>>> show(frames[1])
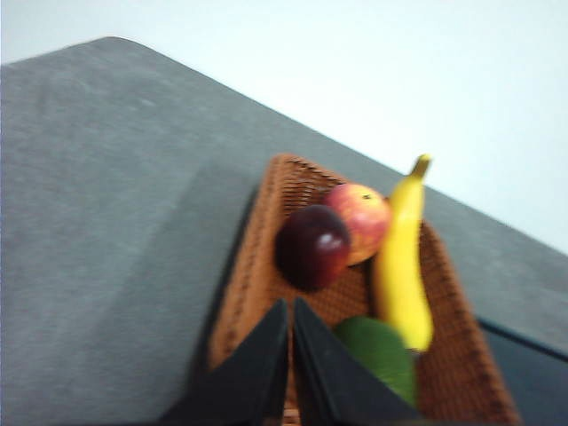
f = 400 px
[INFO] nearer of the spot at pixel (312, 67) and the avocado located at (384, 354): The avocado located at (384, 354).
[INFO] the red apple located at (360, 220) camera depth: 354 millimetres.
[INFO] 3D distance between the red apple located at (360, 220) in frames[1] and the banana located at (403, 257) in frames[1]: 54 millimetres.
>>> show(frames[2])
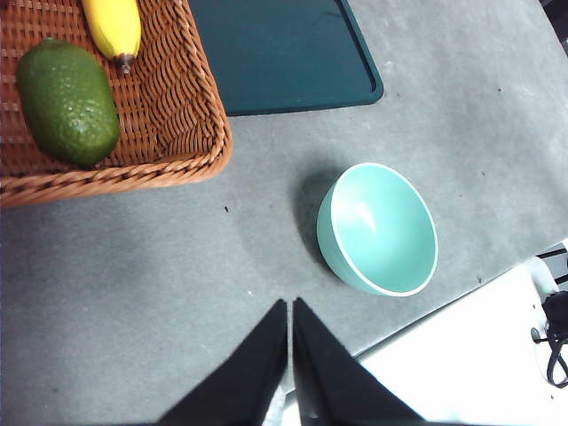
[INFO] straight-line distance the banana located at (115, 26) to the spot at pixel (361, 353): 331 millimetres.
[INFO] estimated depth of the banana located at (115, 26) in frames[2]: 288 millimetres.
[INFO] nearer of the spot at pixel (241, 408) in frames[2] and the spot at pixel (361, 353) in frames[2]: The spot at pixel (241, 408) in frames[2].
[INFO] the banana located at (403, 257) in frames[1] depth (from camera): 366 millimetres.
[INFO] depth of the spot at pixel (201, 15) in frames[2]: 390 millimetres.
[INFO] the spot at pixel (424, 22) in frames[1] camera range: 617 millimetres.
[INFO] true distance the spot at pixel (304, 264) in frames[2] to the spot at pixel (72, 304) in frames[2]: 185 millimetres.
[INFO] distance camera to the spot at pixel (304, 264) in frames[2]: 363 millimetres.
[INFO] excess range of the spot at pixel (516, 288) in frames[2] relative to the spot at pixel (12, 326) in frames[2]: 274 millimetres.
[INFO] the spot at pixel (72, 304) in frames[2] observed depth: 260 millimetres.
